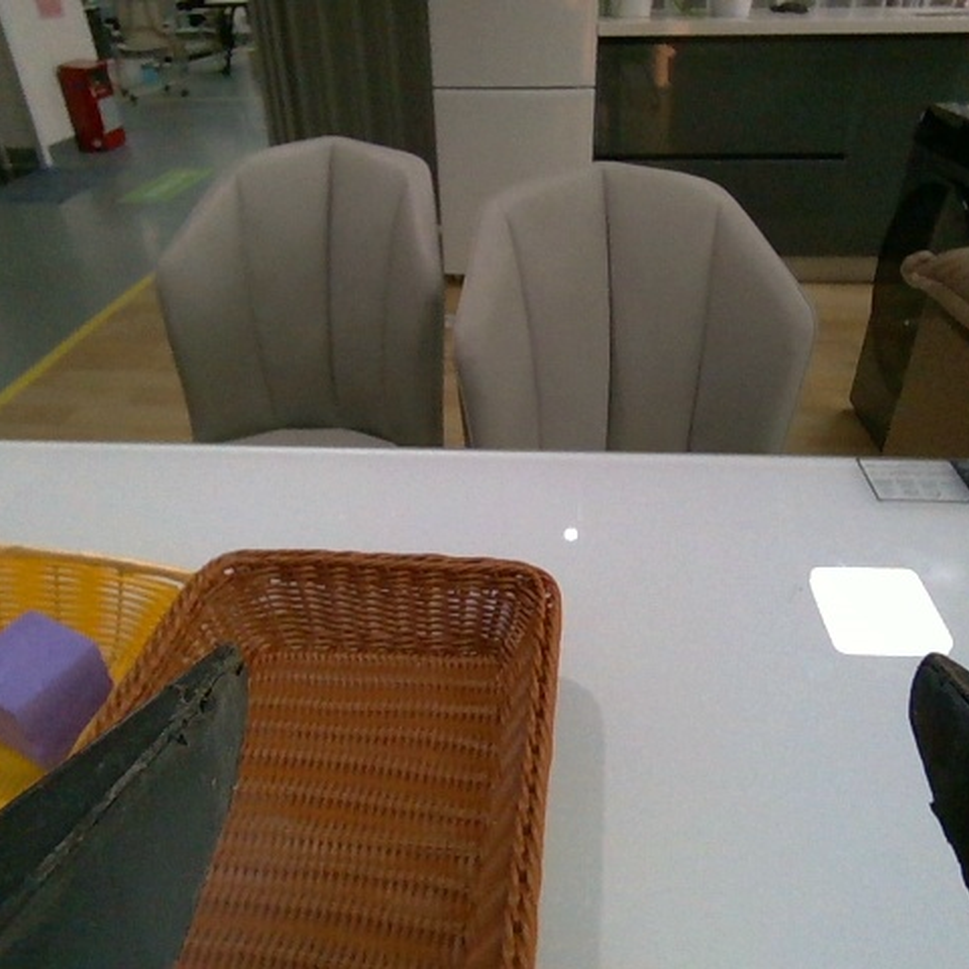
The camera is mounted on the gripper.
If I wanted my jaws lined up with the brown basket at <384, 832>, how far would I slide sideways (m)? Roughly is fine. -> left by 0.08 metres
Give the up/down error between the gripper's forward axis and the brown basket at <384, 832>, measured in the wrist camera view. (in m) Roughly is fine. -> down by 0.31 metres
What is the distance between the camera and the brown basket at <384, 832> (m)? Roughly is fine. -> 0.44 metres
